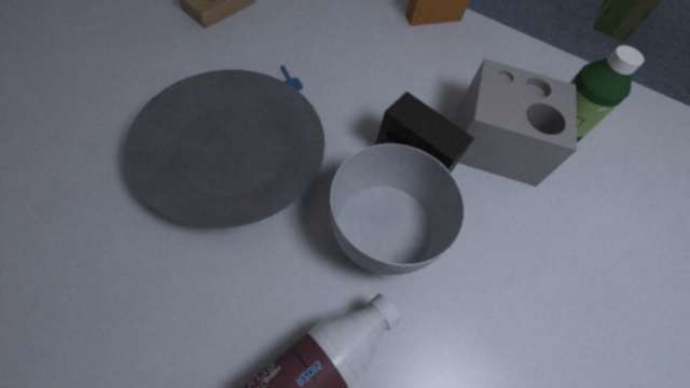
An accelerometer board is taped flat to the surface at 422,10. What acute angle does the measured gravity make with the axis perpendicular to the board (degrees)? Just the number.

90

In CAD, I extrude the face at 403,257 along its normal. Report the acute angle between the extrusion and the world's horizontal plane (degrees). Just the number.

90

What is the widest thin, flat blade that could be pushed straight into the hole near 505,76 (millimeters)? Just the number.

19

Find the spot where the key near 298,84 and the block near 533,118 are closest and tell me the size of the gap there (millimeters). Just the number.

204

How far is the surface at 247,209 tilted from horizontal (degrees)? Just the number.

24

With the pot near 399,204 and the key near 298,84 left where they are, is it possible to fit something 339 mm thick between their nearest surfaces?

No

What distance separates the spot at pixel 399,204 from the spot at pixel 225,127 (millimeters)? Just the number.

222

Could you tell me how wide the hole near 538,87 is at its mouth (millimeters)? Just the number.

30

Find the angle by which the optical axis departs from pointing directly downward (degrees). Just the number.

29

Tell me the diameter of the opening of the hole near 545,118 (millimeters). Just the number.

44

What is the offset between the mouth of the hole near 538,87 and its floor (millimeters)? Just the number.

11

